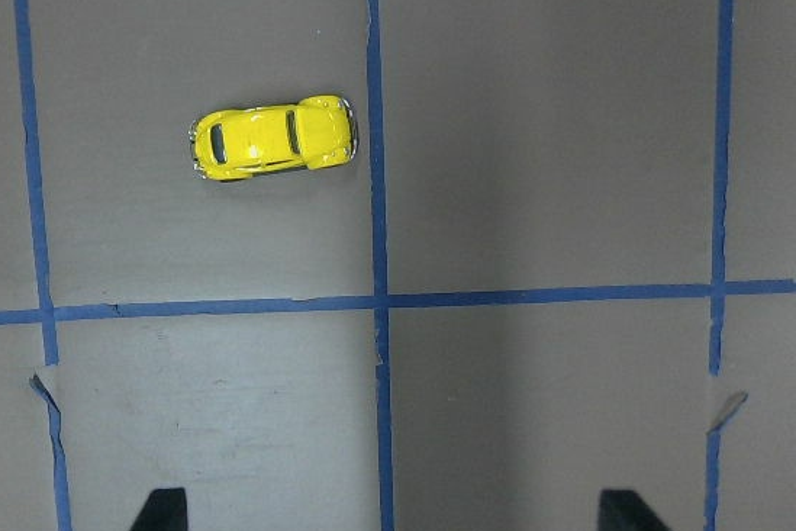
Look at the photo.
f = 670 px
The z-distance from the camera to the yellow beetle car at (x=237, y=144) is 443 mm.
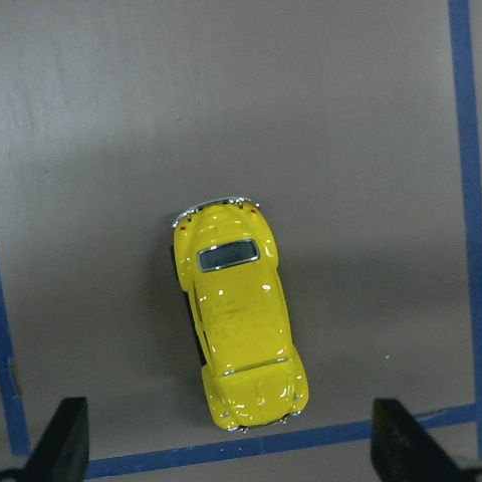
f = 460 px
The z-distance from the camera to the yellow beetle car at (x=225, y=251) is 194 mm.
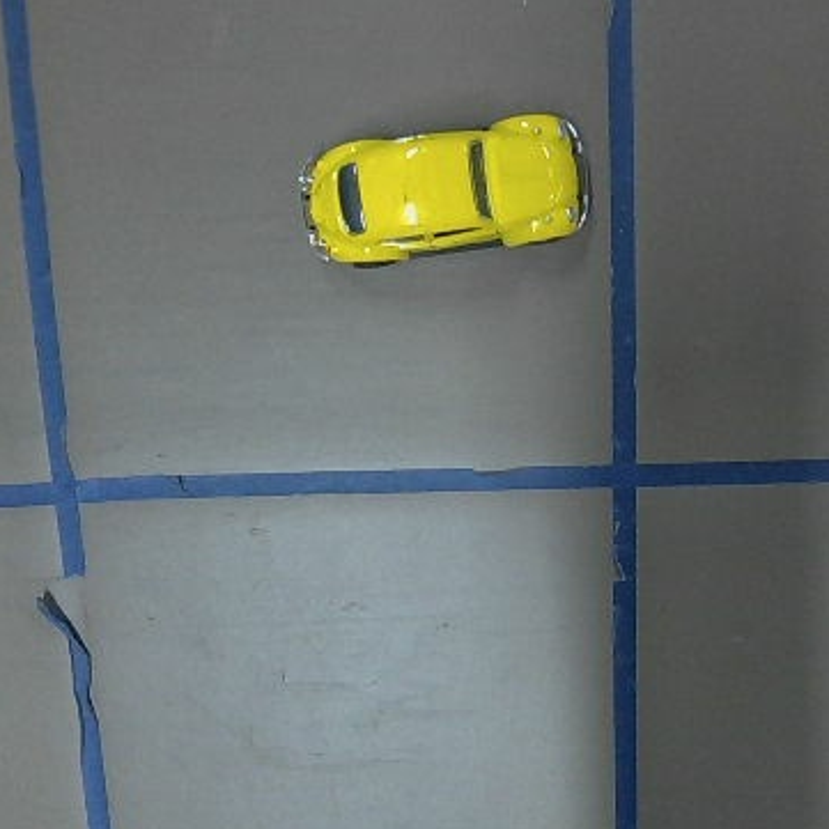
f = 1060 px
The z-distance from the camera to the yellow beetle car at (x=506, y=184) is 408 mm.
